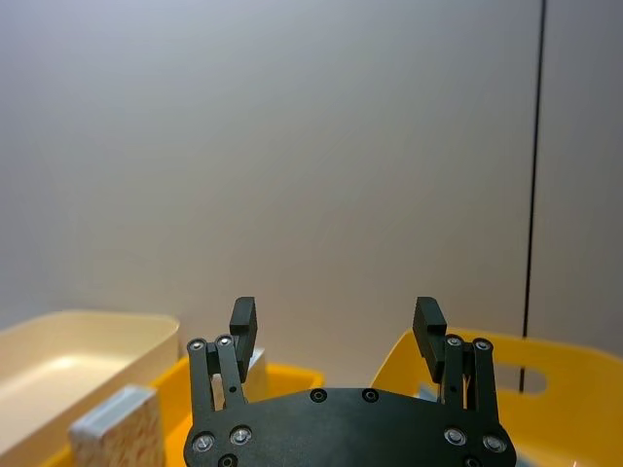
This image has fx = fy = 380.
sensor-to-point 526,131 distance (meters) = 0.40
farther of point 539,35 and point 152,375 = point 152,375
point 75,361 depth estimate (meters) = 0.60
camera proximity point 476,41 vs point 44,249 = point 476,41
point 536,125 distance to camera (meters) = 0.40
distance from point 44,249 to point 152,375 (meters) = 0.32
